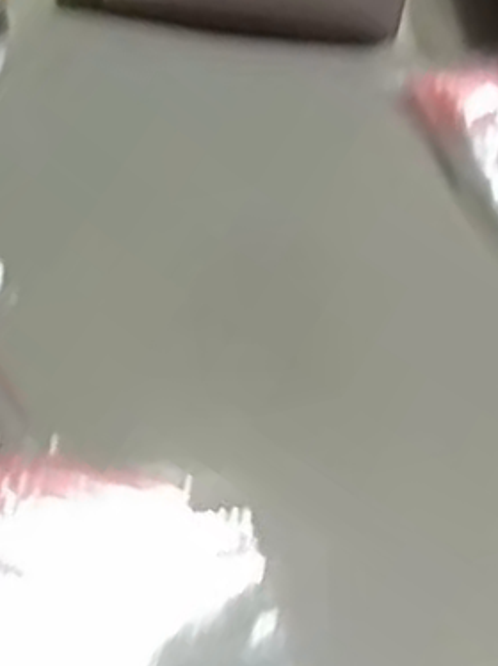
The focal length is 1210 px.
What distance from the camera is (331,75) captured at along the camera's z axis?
1.855ft

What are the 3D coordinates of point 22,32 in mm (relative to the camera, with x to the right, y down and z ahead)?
(-108, -142, 567)

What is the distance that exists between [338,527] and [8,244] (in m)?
0.164

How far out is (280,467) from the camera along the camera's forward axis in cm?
42.9

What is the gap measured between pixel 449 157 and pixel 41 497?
235 mm

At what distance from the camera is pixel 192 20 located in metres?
0.589

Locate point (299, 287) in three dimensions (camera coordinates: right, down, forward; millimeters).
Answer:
(19, -17, 464)

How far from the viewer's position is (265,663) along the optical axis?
360 millimetres

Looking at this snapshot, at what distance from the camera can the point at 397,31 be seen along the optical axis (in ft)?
1.948

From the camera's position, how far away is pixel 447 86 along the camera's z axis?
53.4cm

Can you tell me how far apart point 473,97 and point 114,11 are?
0.188 metres

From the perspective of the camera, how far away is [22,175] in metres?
0.491

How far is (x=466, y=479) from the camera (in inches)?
16.95

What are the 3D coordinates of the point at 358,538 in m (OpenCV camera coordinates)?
(0.038, 0.069, 0.425)

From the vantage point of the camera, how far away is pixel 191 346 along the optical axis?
0.445m
